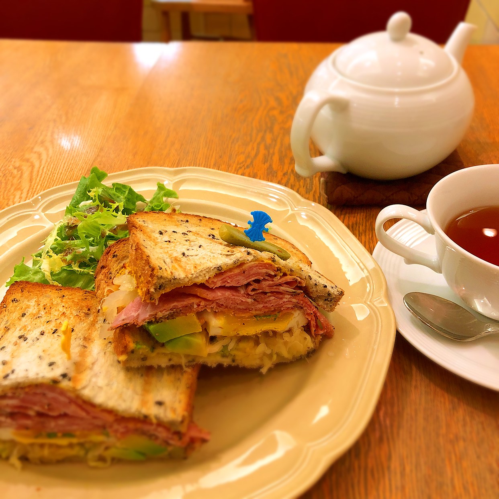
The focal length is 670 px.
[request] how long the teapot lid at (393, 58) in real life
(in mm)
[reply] It measures roughly 88 millimetres.
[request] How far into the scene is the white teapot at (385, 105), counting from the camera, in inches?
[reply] It's roughly 19.0 inches from the lens.
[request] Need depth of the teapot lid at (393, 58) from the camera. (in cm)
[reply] 49.2 centimetres.
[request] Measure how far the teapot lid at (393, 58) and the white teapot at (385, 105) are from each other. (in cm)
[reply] Just about 3.9 centimetres.
